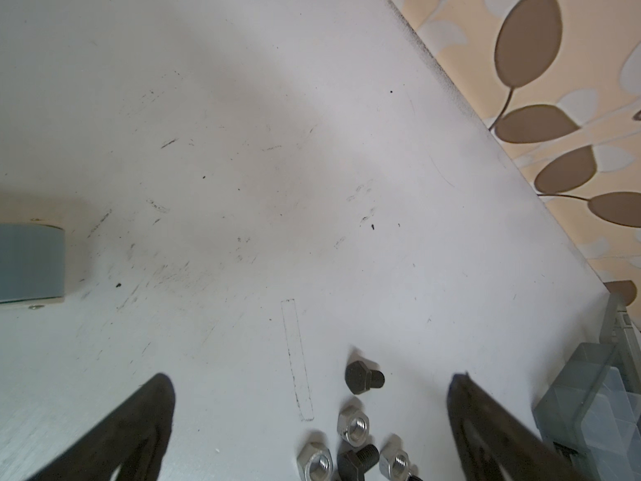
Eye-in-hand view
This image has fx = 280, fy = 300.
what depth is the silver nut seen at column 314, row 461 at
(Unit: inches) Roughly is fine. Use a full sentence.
The distance from the camera to the silver nut seen at column 314, row 461 is 8 in.
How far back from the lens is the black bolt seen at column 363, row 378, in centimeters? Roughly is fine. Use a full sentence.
The estimated depth of the black bolt seen at column 363, row 378 from the camera is 23 cm.
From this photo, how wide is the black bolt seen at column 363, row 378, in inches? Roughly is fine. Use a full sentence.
Measured across, the black bolt seen at column 363, row 378 comes to 1 in.
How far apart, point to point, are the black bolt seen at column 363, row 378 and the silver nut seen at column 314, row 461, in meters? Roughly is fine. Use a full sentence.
distance from the black bolt seen at column 363, row 378 to the silver nut seen at column 314, row 461 is roughly 0.07 m
